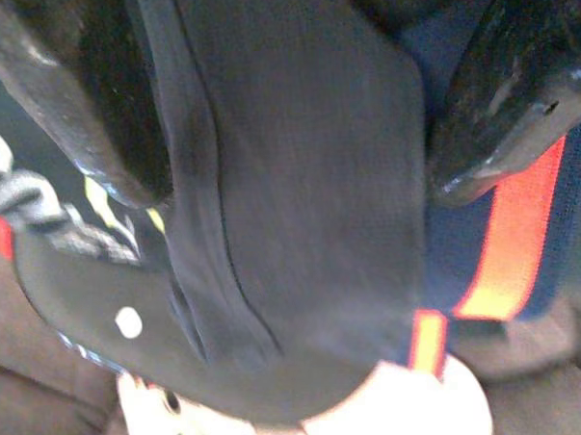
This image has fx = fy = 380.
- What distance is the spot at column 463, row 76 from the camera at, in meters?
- That's 0.08 m.
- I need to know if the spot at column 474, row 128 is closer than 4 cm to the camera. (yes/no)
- no
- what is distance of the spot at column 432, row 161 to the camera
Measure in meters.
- It's 0.09 m away.
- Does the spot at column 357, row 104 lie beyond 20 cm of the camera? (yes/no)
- no
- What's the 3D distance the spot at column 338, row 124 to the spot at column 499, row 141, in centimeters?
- Looks like 4 cm.
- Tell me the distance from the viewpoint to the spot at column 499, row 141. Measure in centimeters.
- It's 7 cm away.
